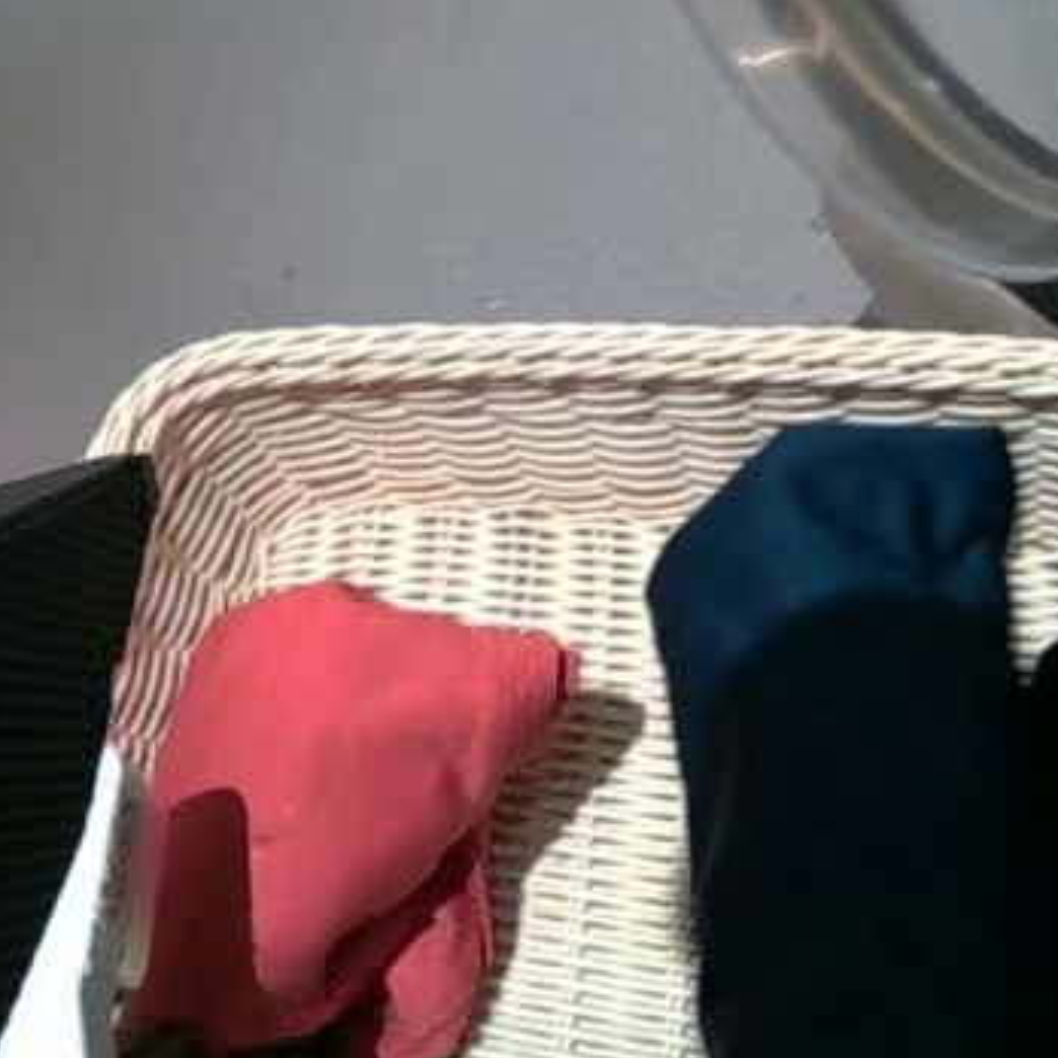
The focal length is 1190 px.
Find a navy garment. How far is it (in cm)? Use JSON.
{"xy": [889, 931], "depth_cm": 24.5}
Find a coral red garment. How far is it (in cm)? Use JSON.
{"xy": [348, 731], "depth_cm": 28.2}
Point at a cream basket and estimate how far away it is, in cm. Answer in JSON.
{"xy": [478, 472], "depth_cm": 36.0}
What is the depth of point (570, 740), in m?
0.324
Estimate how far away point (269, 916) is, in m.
0.260
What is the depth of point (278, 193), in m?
1.118
